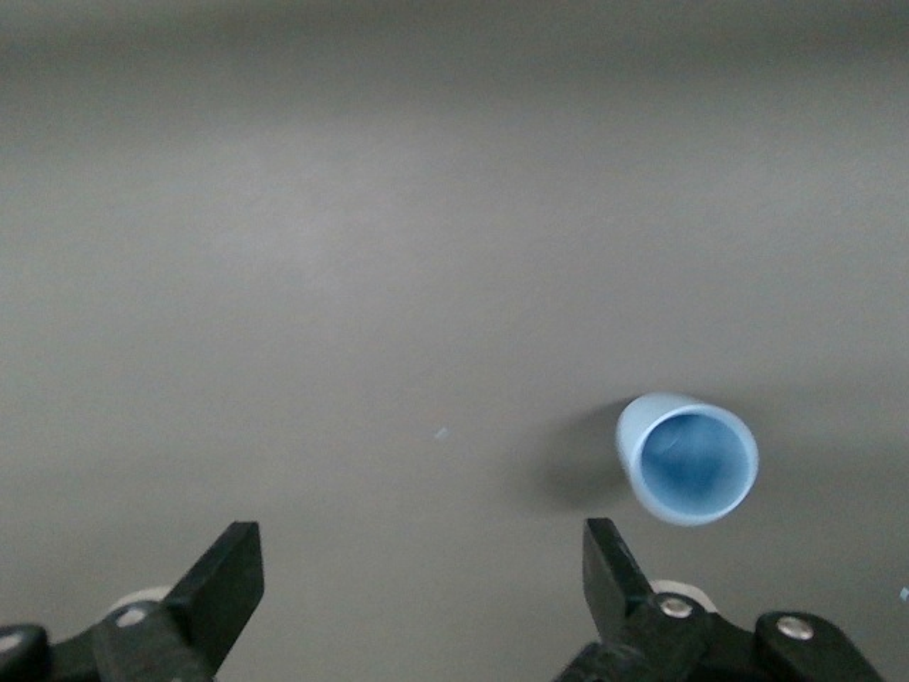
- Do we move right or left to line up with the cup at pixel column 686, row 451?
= right
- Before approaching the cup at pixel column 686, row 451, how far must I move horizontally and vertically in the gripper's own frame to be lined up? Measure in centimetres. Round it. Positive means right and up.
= [20, -5]
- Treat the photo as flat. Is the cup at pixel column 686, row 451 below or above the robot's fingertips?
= above
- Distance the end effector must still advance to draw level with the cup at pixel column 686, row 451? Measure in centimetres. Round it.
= 29
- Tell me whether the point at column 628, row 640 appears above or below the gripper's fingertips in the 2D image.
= below
